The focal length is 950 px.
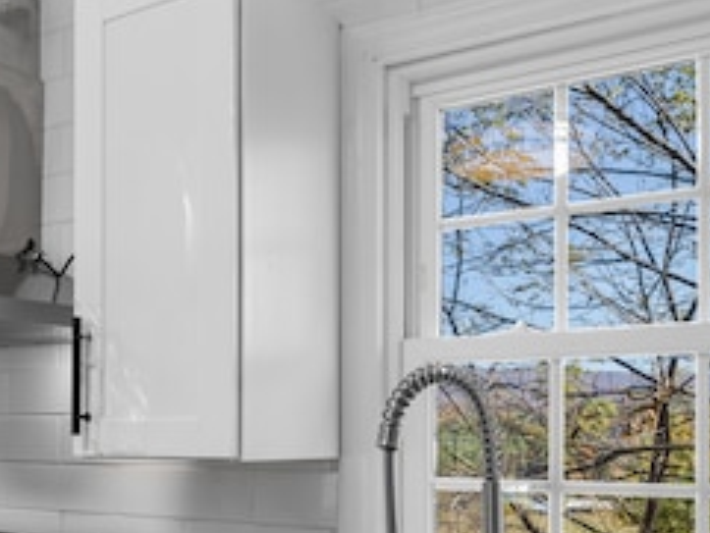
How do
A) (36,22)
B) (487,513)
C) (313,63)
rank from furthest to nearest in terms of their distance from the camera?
(36,22)
(313,63)
(487,513)

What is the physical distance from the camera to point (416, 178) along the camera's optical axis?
181 centimetres

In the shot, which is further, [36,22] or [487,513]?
[36,22]

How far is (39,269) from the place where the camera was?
2.05m

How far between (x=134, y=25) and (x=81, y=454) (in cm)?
74

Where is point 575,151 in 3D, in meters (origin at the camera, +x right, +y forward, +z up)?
(0.36, 1.74, 0.18)

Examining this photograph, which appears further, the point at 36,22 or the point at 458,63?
the point at 36,22

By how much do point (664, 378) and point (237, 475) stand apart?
0.77m

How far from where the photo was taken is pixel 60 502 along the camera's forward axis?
6.57 ft

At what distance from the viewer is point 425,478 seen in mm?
1728

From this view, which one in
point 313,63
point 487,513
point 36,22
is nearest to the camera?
point 487,513

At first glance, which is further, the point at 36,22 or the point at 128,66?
the point at 36,22

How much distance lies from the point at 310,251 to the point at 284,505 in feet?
1.58

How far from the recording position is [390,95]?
180 cm

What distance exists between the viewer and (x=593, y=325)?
65.7 inches

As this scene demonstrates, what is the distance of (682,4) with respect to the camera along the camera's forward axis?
63.3 inches

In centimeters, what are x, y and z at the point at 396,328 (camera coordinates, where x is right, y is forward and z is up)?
(7, 173, -11)

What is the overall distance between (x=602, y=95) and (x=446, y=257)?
362 millimetres

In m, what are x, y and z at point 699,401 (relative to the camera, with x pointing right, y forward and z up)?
(0.53, 1.58, -0.22)

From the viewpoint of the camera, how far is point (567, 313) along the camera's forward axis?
1687mm

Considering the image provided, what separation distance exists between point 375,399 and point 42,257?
2.92 ft

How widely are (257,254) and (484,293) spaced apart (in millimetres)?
448

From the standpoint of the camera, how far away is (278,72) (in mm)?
1624
